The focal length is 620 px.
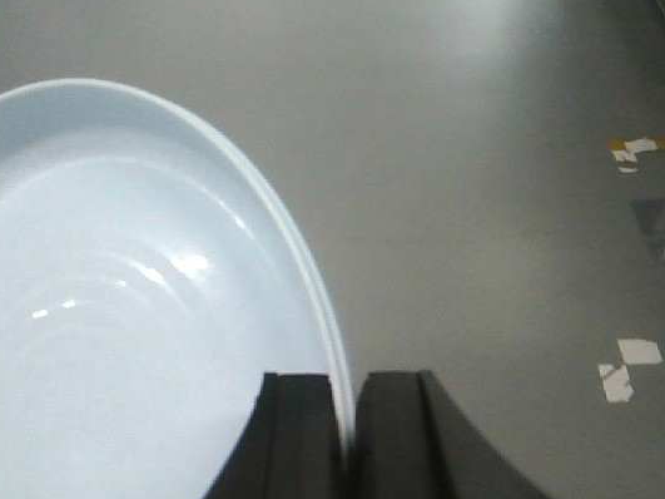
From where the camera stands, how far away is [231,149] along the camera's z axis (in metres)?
0.138

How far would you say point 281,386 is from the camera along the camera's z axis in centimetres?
10.7

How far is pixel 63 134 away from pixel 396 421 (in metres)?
0.113

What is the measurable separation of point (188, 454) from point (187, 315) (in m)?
0.032

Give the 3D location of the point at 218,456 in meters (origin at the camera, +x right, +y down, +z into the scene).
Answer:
(-0.026, 0.048, 0.145)

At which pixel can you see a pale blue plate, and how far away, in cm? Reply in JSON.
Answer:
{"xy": [108, 345], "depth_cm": 15.6}

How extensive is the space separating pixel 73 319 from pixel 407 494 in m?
0.106

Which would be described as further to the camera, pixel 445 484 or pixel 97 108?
pixel 97 108

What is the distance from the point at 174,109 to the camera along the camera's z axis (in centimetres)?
14.5

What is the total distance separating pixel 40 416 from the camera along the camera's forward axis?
16.0cm

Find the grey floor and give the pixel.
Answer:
(484,157)

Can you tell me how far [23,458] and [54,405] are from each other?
16 mm

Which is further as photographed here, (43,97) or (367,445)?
(43,97)

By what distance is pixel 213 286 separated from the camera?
0.149 meters

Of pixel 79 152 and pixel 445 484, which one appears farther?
pixel 79 152

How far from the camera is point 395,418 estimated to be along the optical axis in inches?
3.92

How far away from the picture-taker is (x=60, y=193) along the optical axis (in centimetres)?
16.3

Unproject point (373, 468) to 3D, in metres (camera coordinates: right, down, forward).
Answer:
(0.006, 0.032, 0.091)

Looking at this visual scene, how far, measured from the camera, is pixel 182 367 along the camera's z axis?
149 mm
